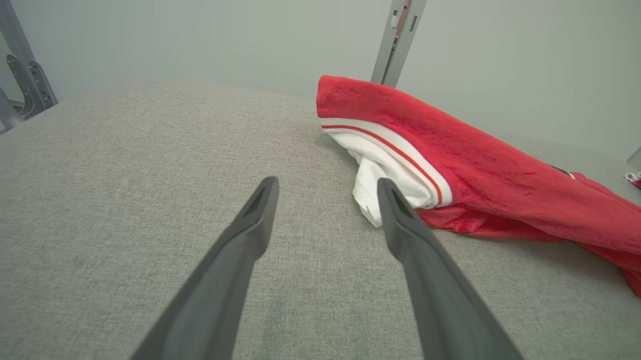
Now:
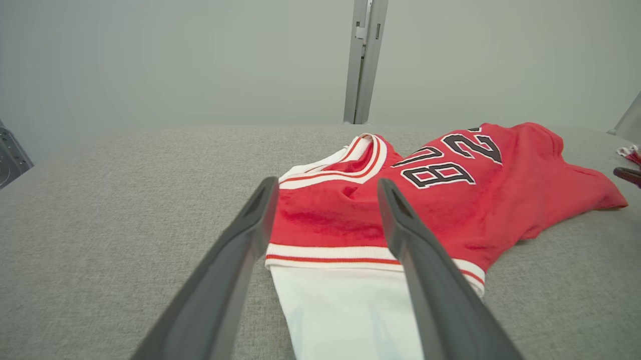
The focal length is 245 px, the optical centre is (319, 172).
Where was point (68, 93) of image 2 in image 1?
[100, 38]
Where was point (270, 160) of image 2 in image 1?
[298, 125]
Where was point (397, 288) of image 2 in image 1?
hidden
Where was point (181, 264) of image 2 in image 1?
[215, 197]
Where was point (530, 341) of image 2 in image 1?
[519, 310]
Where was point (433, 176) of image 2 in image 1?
moved
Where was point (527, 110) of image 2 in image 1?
[544, 127]
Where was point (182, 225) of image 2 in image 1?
[216, 165]
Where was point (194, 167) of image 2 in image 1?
[227, 119]
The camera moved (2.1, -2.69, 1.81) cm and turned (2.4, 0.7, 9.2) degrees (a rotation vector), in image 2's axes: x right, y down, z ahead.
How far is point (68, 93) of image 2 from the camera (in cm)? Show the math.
Match in image 1: (100, 38)
Lens distortion: too large to triangulate
Estimated depth ≈ 60.6 cm
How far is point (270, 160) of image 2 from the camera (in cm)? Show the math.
Match in image 1: (298, 125)
Lens distortion: small
With the camera's turn undone = (298, 125) rotated by (-2.4, -0.7, -9.2) degrees = (289, 140)
Shift in y = 140 - 160 = -20 px
Pixels from centre = 140 - 172 = -32 px
Depth = (focal length × move down - pixels from centre × move ahead) / shift = (245 × (-2.69) - (-32) × 1.81) / (-20) = (-659.05 - (-57.92)) / (-20) = -601.13 / (-20) = 30.1 cm
